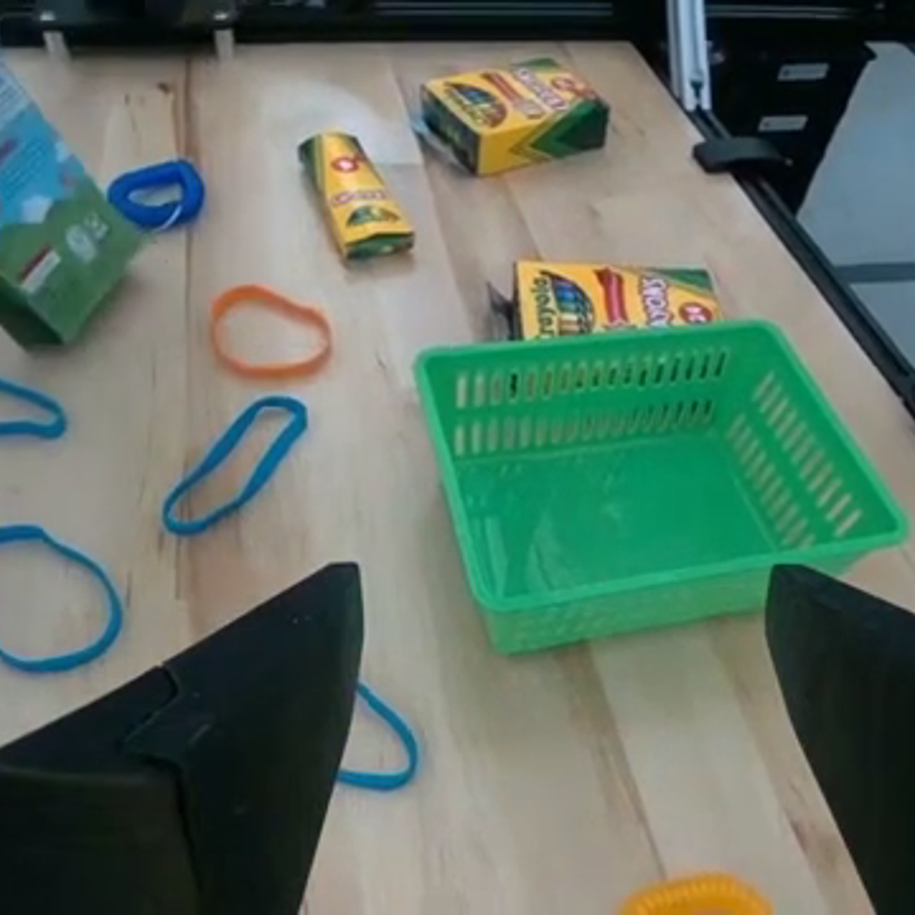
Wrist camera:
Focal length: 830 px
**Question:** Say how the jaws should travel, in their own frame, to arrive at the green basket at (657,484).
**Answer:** Right: 5.7cm, down: 7.2cm, forward: 23.1cm

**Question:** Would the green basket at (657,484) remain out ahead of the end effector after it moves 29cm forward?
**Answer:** No

